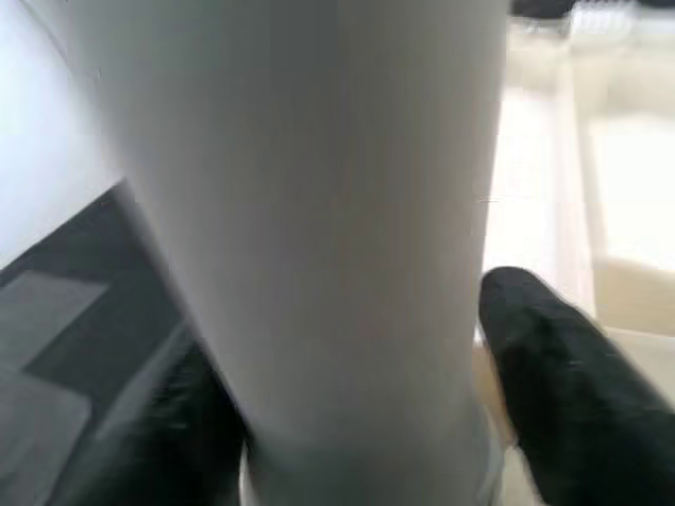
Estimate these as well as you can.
(1) Which has the lower depth value, pixel column 262, row 71 or pixel column 400, row 456?
Solution: Pixel column 262, row 71.
(2) Looking at this photo, what's the depth of pixel column 544, row 317 (inches)? Roughly is fine. Write numbers in words.
Solution: Three inches.
(3) Tell me the distance from the camera to pixel column 179, row 334. Give it in inches. Roughly is fine. Write numbers in words.
Solution: Three inches.
(4) is pixel column 383, row 458 further away than 5 inches from cam
(yes/no)
Solution: No.
